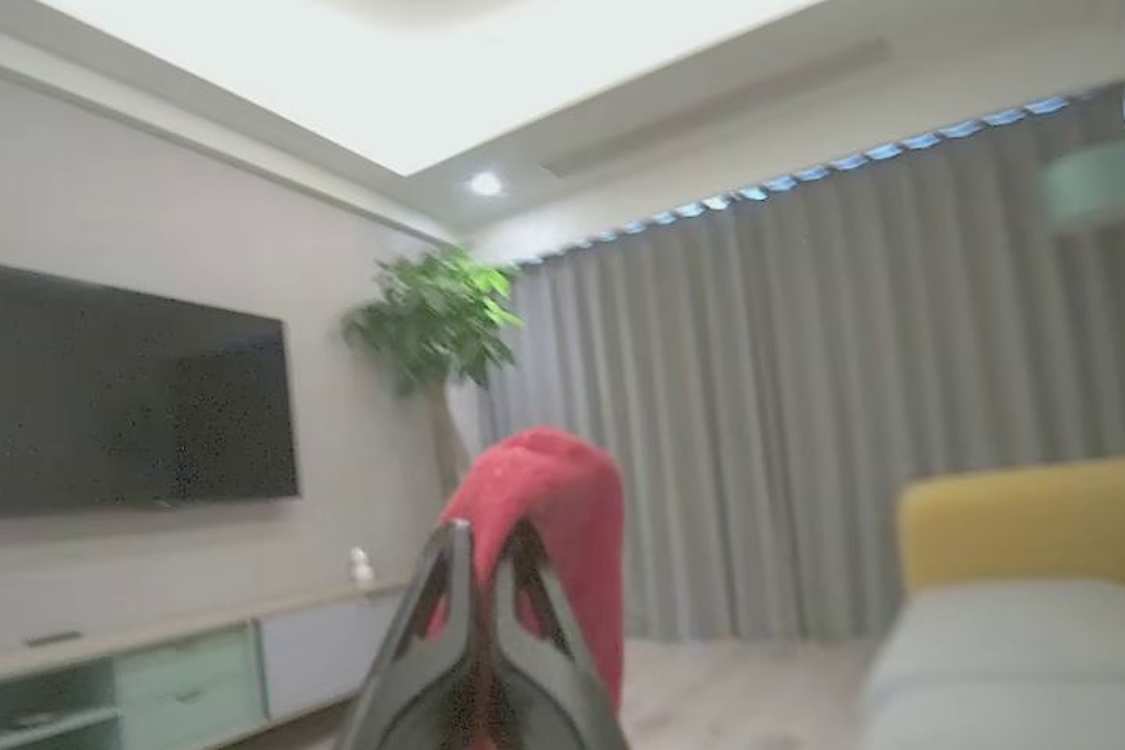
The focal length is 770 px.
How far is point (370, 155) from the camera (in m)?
3.31
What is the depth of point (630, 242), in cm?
386.1
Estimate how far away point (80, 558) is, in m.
2.36
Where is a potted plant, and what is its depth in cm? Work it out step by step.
Location: (430, 328)
Edge pixels: (345, 320), (487, 384)
Size in the image = sqrt((487 - 345)**2 + (384 - 320)**2) = 156 px
Physical size ~ 70.3 cm
Distance = focal length * physical size / size in the image = 770 * 70.3 / 156 = 347.0 cm
